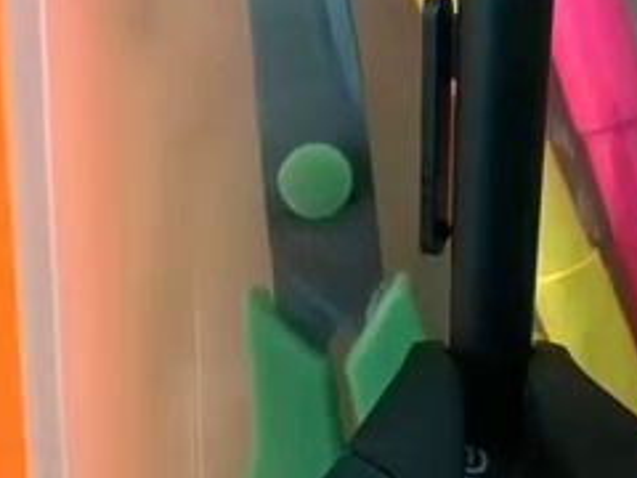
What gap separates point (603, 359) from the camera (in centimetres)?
11.8

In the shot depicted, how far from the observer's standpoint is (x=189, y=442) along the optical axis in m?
0.137

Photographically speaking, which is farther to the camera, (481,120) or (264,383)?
(264,383)

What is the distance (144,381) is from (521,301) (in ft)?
0.204

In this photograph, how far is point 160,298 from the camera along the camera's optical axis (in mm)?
130

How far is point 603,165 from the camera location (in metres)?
0.115

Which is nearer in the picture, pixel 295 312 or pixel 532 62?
pixel 532 62

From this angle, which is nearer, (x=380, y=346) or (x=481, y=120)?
(x=481, y=120)

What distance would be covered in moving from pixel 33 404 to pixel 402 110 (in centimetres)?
7.4

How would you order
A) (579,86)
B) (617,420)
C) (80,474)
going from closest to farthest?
(617,420) → (579,86) → (80,474)

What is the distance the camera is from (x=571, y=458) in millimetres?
75

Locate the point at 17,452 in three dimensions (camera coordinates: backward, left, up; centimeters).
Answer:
(-14.7, 4.8, -3.5)

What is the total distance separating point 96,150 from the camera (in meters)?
0.127

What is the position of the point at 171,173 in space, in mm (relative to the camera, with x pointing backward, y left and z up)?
(-128, 21, 9)

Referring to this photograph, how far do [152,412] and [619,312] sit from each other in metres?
0.070

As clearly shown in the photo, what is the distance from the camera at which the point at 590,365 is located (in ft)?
0.387

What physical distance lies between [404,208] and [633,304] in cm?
3.5

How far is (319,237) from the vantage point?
0.124 metres

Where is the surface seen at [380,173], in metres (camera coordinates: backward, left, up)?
(-0.125, -0.009, 0.009)

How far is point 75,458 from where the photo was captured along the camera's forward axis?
0.136 metres

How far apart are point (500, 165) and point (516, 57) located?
0.037 ft

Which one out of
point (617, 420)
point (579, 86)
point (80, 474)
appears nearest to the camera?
point (617, 420)

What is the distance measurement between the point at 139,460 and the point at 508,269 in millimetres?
68
